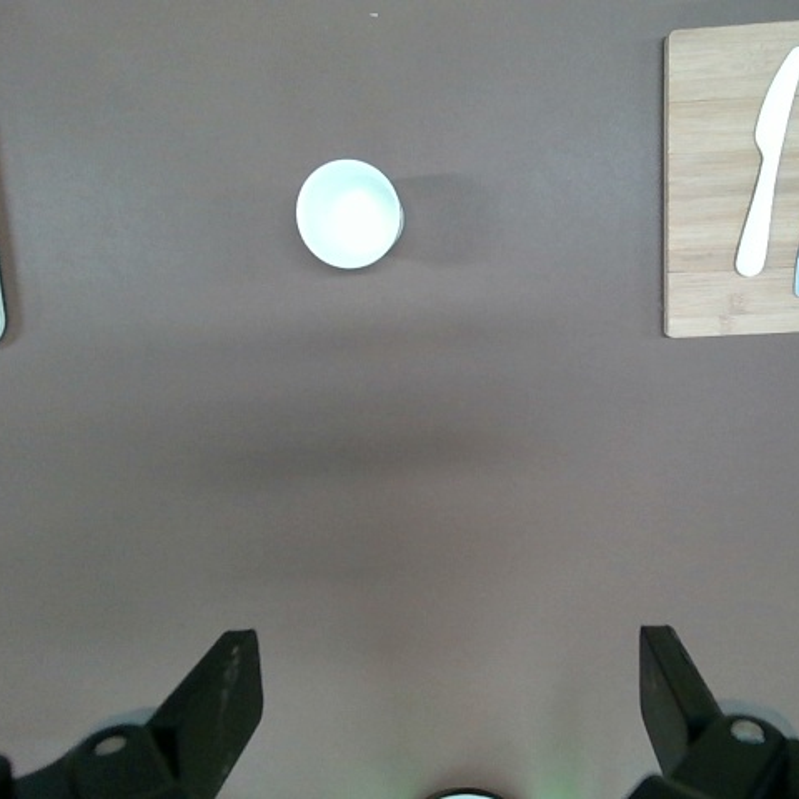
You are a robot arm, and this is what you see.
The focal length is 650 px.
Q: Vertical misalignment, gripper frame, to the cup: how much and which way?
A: Up by 16.7 cm.
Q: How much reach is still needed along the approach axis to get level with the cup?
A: 34.2 cm.
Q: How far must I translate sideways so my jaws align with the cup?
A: Left by 9.4 cm.
